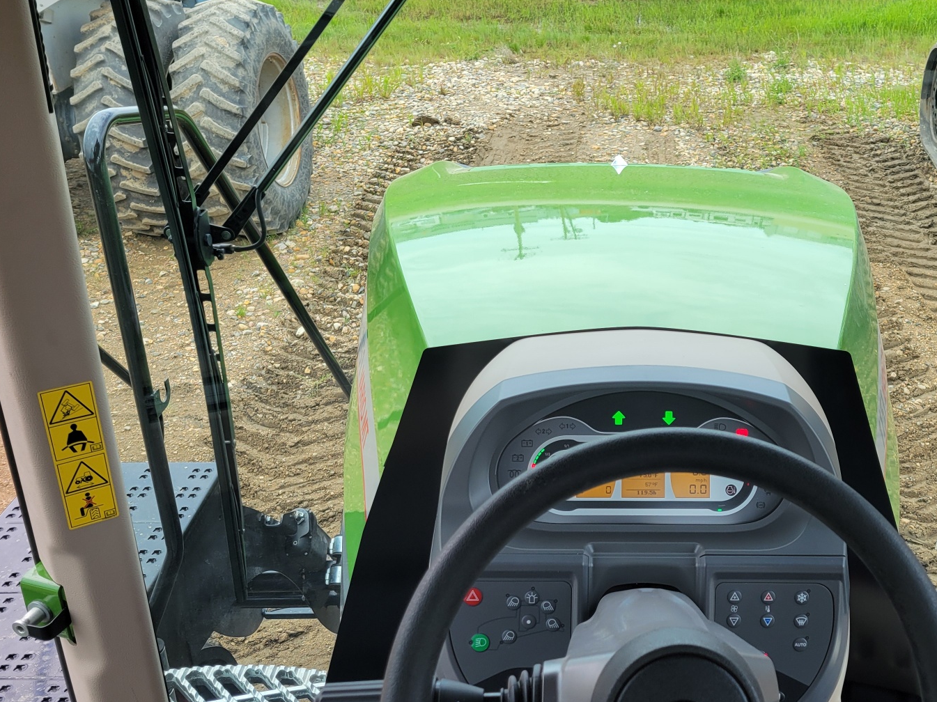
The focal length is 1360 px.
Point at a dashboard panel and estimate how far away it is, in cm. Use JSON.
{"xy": [641, 516], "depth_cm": 114.6}
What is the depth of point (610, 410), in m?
1.144
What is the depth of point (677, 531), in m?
1.143
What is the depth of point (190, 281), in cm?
131.1
